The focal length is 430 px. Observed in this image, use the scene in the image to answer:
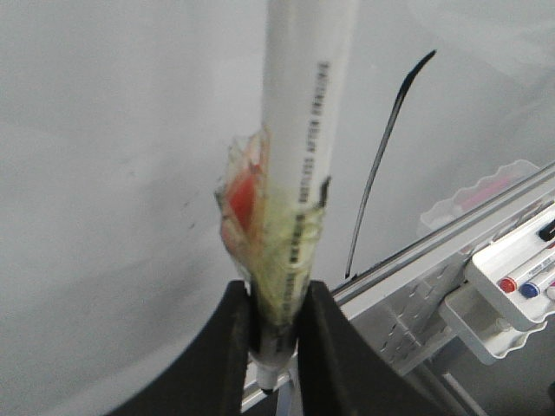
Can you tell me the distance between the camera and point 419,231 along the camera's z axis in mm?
292

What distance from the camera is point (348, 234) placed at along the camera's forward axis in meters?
0.231

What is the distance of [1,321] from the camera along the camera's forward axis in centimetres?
13.1

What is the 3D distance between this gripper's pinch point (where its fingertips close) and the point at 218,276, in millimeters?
72

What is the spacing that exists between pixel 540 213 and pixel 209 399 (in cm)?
54.7

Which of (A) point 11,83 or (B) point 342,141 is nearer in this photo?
(A) point 11,83

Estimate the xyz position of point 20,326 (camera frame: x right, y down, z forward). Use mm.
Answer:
(-81, 43, 137)

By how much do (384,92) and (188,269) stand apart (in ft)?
0.339

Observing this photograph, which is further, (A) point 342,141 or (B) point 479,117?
(B) point 479,117

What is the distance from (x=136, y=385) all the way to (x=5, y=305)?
9.8 cm

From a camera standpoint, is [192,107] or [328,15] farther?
[192,107]

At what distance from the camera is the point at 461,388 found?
3.340 ft

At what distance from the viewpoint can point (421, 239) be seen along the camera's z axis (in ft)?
1.010

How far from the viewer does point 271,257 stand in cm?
9.6

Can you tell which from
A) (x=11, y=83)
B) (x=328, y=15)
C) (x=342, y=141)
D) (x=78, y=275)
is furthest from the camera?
(x=342, y=141)

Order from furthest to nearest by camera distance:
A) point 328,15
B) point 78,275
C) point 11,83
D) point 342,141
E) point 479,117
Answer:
point 479,117, point 342,141, point 78,275, point 11,83, point 328,15

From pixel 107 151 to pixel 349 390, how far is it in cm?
8.4

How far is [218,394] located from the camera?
65 millimetres

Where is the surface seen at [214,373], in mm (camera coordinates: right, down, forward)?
(-11, 30, 72)

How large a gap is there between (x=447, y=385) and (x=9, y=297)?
3.595 ft

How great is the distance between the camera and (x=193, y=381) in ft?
0.225

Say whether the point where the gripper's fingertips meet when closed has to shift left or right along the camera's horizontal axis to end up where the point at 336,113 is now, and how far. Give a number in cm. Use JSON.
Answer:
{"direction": "right", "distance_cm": 2.2}

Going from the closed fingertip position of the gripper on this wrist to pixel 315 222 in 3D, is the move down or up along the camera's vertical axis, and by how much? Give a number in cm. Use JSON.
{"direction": "up", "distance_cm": 2.6}

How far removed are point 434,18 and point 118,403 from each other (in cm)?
21.6

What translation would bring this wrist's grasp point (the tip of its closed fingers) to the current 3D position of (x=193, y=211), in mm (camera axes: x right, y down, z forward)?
(-29, -26, 31)

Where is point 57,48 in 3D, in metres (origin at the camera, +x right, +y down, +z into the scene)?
(-0.046, -0.030, 0.091)

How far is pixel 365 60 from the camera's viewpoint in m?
0.148
